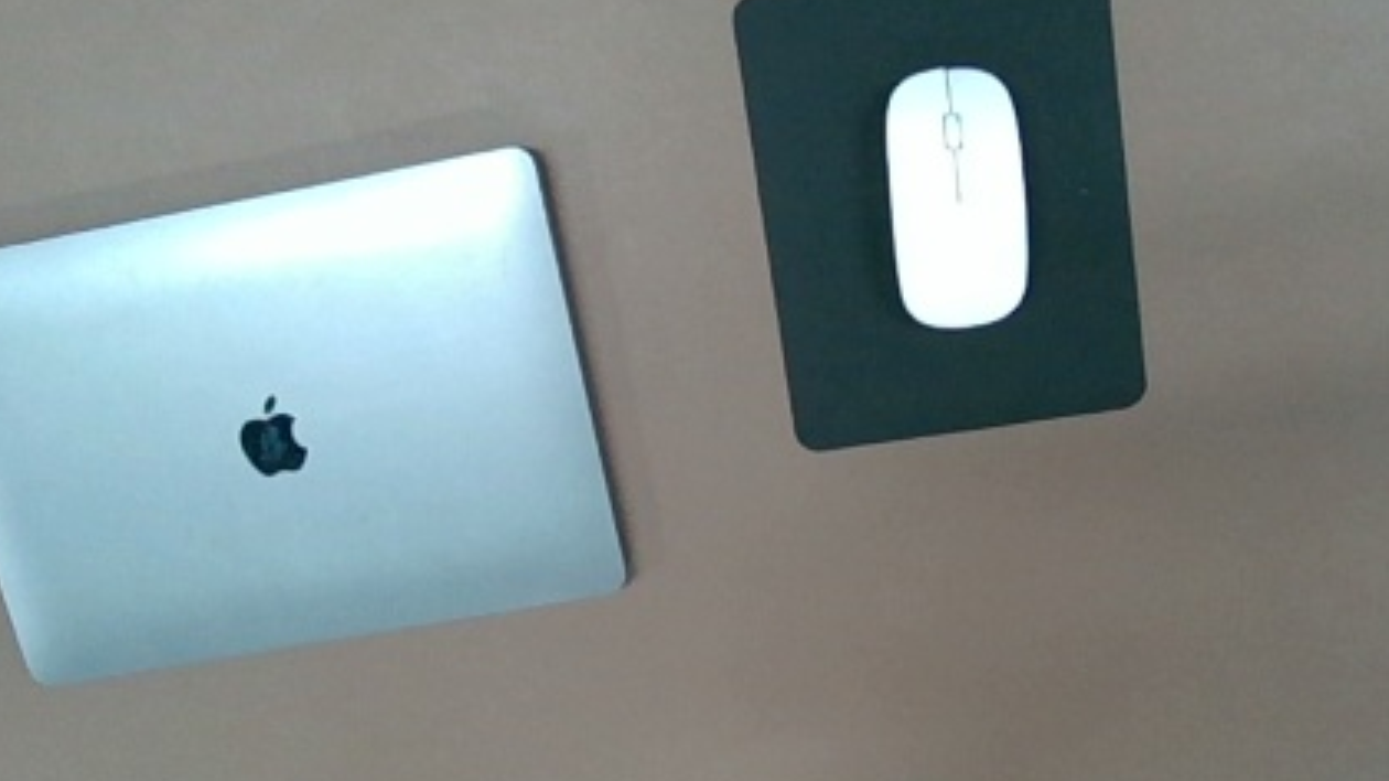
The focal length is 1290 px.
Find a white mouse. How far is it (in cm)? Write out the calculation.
Pixel: (957, 186)
Edge pixels: (949, 66), (966, 324)
Span in pixels = √((966 − 949)² + (324 − 66)²) = 259 px
Real span ≈ 11.2 cm
Depth = focal length × real span ÷ span in pixels = 1290 × 11.2 ÷ 259 = 55.8 cm
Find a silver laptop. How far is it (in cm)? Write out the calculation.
Pixel: (266, 421)
Edge pixels: (220, 205), (306, 640)
Span in pixels = √((306 − 220)² + (640 − 205)²) = 443 px
Real span ≈ 21.0 cm
Depth = focal length × real span ÷ span in pixels = 1290 × 21.0 ÷ 443 = 61.2 cm
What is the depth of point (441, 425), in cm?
59.6
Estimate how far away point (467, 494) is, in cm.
60.4
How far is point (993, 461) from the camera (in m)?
0.605
